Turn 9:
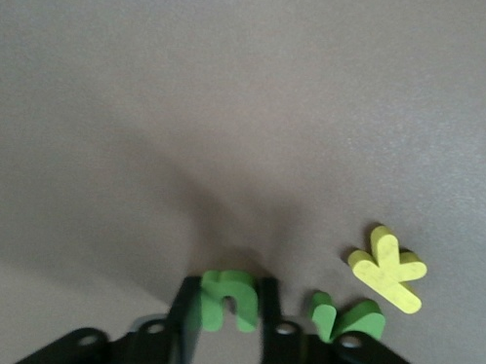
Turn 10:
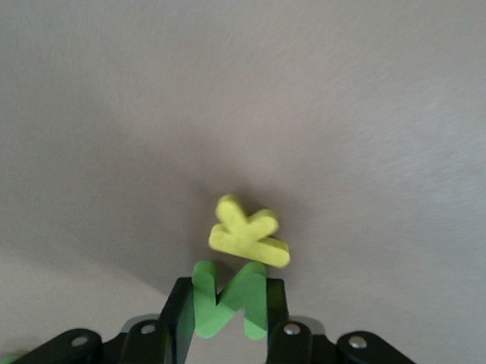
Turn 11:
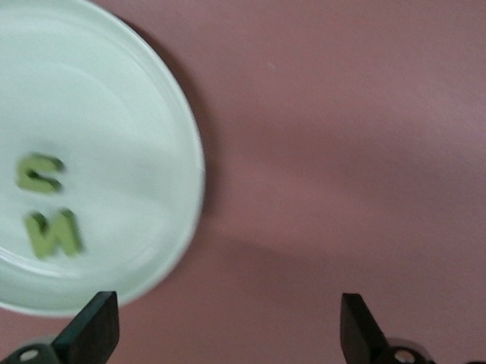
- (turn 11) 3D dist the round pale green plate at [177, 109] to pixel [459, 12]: 172 millimeters
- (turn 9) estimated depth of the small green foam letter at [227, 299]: 160 millimeters
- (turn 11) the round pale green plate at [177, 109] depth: 214 millimeters
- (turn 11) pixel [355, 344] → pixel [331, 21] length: 172 millimeters
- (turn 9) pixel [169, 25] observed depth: 128 millimeters
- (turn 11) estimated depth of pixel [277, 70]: 224 millimeters
